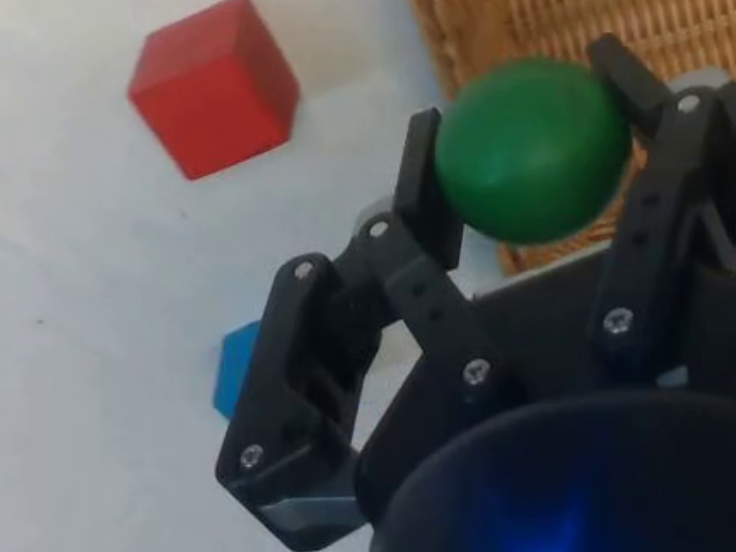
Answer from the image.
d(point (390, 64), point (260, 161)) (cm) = 8.1
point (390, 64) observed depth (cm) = 46.0
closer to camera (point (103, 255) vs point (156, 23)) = point (156, 23)
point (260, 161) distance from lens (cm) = 49.6
